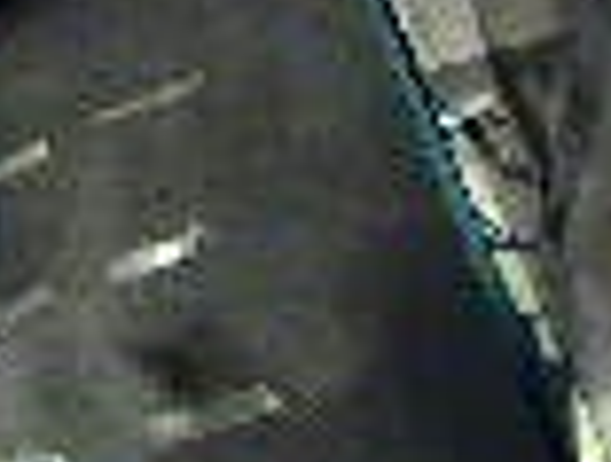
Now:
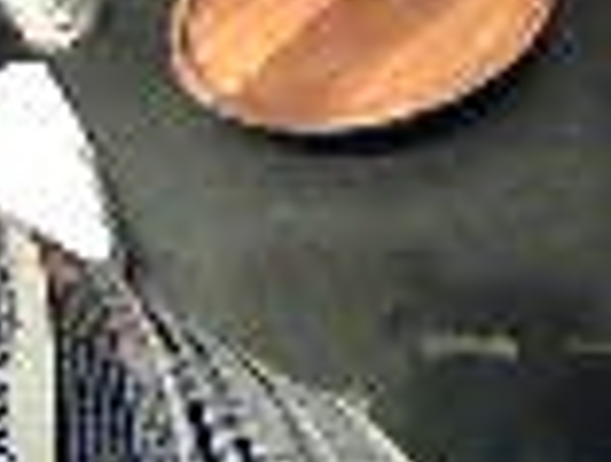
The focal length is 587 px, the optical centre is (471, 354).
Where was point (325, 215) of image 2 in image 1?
out of view
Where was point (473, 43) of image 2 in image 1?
out of view
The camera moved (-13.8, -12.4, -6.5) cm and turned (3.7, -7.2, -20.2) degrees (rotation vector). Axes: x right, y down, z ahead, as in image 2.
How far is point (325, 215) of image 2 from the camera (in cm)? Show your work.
Same point in image 1: out of view, so can't triangulate
Estimated depth ≈ 33.6 cm
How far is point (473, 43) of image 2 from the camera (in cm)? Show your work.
Same point in image 1: out of view, so can't triangulate
Estimated depth ≈ 33.5 cm
